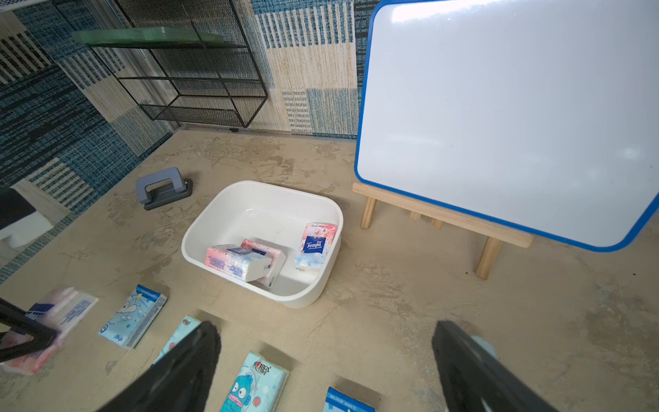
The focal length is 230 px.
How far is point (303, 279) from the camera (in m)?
0.362
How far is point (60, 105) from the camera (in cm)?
55.1
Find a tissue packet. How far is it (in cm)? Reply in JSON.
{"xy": [124, 328], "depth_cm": 33.5}
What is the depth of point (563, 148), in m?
0.227
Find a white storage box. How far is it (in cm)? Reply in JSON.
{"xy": [264, 213], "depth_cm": 46.5}
